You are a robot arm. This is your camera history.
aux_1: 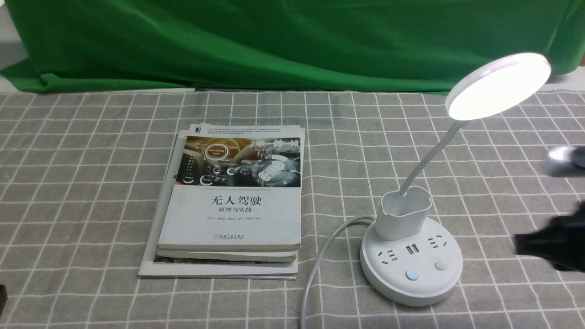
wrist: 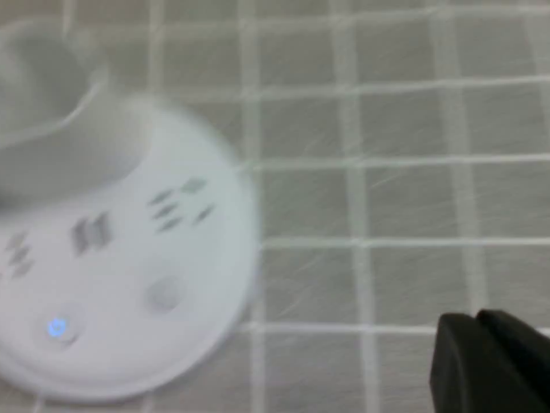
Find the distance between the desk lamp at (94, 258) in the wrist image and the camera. 22.9 centimetres.
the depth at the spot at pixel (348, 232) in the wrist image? 23.4 centimetres.
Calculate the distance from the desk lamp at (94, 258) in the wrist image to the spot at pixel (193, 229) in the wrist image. 4.5 centimetres.
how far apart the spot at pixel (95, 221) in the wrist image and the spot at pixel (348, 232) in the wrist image 11.3 centimetres.
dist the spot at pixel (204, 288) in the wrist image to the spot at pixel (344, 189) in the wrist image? 7.8 centimetres.
